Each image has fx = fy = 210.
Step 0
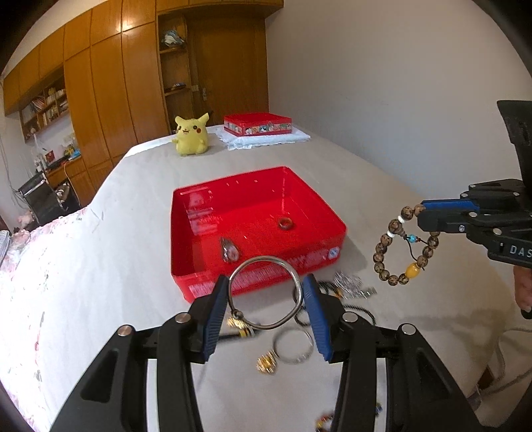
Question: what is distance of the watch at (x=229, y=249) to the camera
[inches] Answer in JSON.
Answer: {"value_in": 12.4}

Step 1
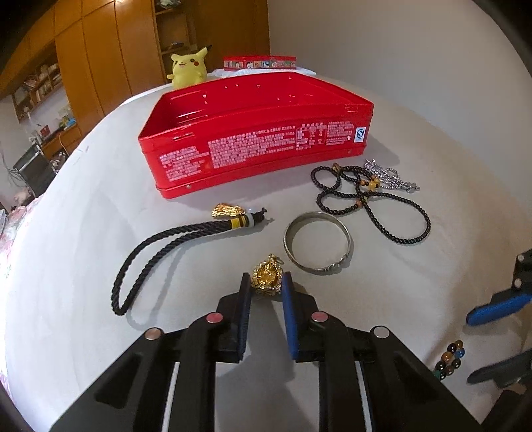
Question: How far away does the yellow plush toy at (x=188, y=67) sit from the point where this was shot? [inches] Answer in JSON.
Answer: {"value_in": 19.0}

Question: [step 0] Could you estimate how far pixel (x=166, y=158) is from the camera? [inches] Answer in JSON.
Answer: {"value_in": 27.8}

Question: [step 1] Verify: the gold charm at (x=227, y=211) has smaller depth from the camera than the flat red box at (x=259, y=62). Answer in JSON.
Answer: {"value": true}

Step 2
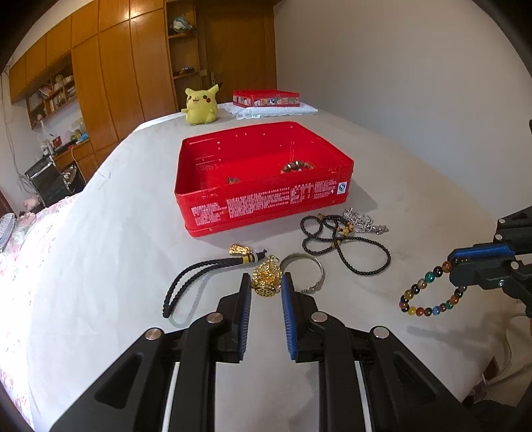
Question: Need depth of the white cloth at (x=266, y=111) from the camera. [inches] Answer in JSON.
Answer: {"value_in": 27.9}

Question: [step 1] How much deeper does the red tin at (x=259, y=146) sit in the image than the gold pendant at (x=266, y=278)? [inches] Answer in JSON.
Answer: {"value_in": 2.1}

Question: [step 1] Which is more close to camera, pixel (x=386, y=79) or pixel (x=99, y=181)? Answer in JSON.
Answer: {"value": "pixel (x=99, y=181)"}

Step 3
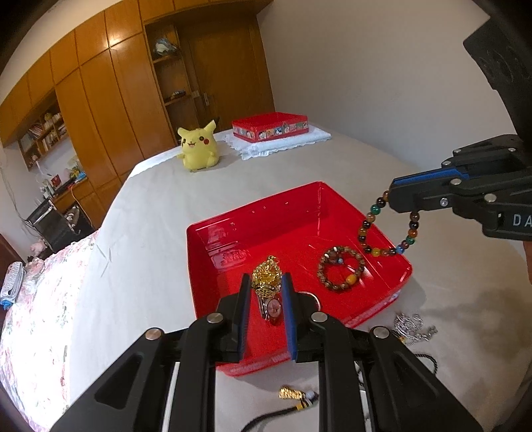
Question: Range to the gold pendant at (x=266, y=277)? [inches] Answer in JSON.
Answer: {"value_in": 4.9}

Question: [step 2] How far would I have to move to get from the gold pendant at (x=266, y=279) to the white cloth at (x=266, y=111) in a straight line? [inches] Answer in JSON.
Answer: {"value_in": 29.8}

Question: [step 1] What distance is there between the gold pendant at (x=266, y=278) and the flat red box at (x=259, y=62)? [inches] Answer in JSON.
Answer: {"value_in": 31.2}

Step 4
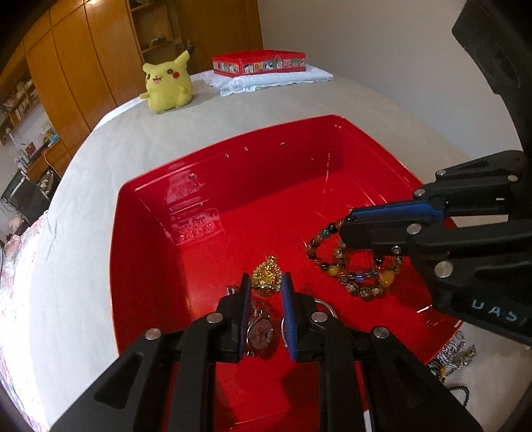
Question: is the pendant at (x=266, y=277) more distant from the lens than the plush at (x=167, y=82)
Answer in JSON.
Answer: {"value": false}

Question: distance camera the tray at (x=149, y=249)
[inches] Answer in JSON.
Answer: {"value_in": 7.0}

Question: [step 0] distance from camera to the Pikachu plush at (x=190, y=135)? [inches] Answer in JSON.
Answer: {"value_in": 25.2}

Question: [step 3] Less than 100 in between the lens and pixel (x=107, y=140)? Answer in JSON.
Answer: {"value": true}

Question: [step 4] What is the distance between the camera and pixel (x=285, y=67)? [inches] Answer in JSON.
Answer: {"value_in": 19.0}

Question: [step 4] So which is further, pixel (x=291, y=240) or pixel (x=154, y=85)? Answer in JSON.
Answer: {"value": "pixel (x=154, y=85)"}

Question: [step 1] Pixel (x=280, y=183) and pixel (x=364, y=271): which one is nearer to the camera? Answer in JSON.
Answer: {"value": "pixel (x=364, y=271)"}

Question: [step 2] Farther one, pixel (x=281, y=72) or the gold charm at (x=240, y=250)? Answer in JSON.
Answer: {"value": "pixel (x=281, y=72)"}

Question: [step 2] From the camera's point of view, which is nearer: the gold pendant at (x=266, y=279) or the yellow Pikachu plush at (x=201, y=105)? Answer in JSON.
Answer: {"value": "gold pendant"}

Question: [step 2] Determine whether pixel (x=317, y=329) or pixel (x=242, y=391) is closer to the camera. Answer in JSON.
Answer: {"value": "pixel (x=317, y=329)"}

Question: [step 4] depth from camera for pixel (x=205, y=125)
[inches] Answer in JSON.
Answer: {"value_in": 13.5}

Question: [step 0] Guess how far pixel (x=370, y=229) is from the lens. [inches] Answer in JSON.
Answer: {"value_in": 14.6}

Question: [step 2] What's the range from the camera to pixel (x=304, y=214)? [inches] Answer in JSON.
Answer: {"value_in": 11.2}

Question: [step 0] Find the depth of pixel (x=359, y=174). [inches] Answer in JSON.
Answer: {"value_in": 21.8}

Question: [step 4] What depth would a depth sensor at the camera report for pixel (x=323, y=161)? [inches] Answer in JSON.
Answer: {"value_in": 9.5}

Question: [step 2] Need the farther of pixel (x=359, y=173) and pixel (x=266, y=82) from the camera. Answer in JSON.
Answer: {"value": "pixel (x=266, y=82)"}

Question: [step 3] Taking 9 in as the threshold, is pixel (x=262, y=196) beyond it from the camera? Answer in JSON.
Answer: {"value": true}

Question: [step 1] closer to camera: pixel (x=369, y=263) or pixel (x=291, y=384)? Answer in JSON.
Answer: {"value": "pixel (x=291, y=384)"}

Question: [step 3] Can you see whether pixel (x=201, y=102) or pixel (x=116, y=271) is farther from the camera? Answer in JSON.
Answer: {"value": "pixel (x=201, y=102)"}

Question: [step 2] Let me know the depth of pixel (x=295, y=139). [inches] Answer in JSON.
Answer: {"value_in": 16.9}

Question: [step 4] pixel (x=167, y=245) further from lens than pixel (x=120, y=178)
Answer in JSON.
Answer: {"value": false}

